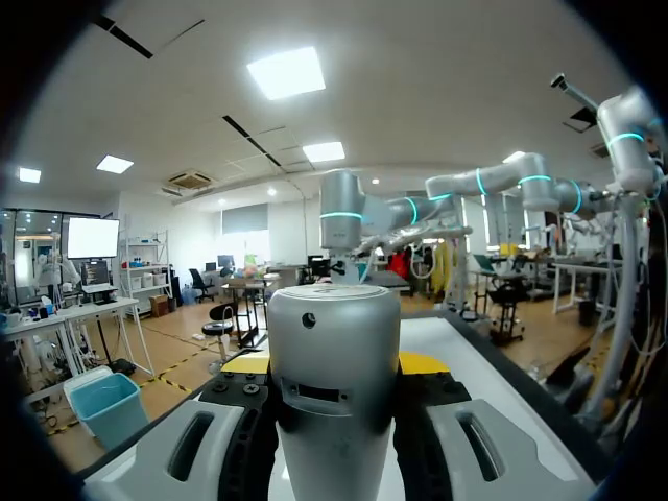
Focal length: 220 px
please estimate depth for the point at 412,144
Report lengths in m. 3.004 m
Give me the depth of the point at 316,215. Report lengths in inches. 211.6 in
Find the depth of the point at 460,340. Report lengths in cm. 52.1 cm
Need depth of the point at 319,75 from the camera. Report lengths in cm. 146.6 cm
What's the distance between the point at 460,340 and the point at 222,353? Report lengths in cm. 201.3 cm
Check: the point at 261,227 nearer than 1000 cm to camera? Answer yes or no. yes
